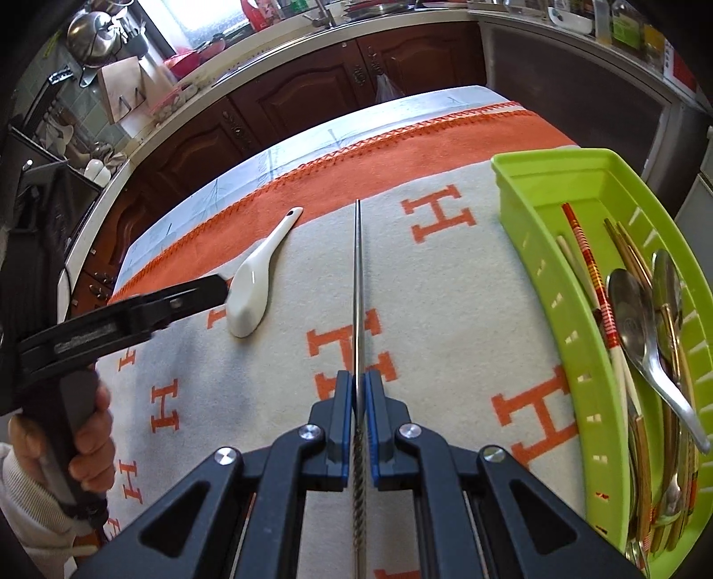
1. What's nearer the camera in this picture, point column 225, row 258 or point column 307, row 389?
point column 307, row 389
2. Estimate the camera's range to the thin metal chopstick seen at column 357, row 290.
about 0.153 m
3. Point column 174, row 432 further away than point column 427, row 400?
yes
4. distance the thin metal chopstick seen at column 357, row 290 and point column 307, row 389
about 0.064 m
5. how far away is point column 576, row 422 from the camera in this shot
about 0.098 m
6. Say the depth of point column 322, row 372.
about 0.154 m
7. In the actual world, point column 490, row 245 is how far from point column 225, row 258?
about 0.220 m
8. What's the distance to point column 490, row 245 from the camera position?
about 0.157 m
